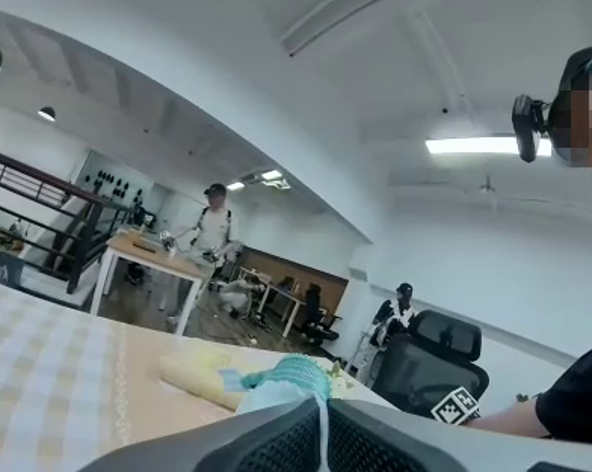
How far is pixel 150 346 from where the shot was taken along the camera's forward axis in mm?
430

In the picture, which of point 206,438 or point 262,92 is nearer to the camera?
point 206,438

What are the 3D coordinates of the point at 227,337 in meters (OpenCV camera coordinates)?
(-0.925, 1.281, 2.731)

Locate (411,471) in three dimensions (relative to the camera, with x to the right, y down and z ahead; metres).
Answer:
(0.034, 0.068, 0.039)

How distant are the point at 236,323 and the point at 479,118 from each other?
14.529 ft

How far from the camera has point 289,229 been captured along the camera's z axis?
5710 millimetres

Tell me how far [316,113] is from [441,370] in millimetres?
3282

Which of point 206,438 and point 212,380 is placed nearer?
point 206,438

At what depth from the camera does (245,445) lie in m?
0.053

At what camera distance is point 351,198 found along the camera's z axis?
3586 millimetres

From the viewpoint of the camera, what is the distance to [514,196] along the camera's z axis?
246.1 centimetres

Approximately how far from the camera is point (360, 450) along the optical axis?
0.200ft

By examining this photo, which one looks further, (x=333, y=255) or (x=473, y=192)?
(x=333, y=255)

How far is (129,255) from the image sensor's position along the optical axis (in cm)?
151.0

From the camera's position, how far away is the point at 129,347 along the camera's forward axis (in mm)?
386

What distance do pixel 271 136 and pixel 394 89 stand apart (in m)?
1.643

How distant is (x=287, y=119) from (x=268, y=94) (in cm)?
39.2
